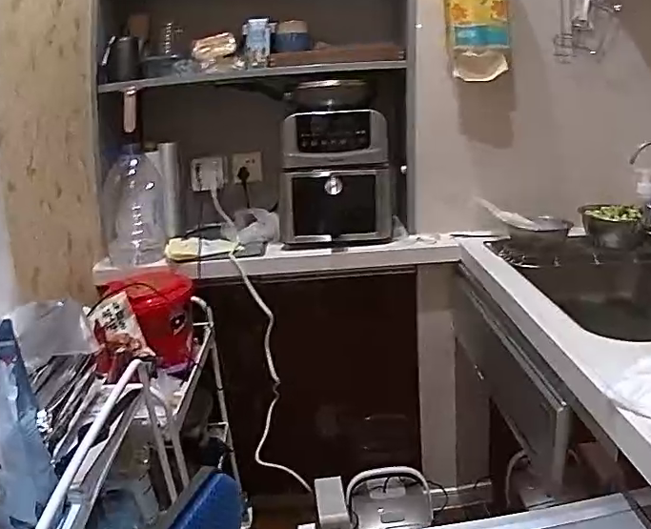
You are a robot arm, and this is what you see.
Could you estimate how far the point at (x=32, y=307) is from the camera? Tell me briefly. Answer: Around 0.76 meters.
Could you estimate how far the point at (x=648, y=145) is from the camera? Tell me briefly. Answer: Around 1.30 meters.
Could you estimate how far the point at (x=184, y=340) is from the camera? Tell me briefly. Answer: Around 1.21 meters.
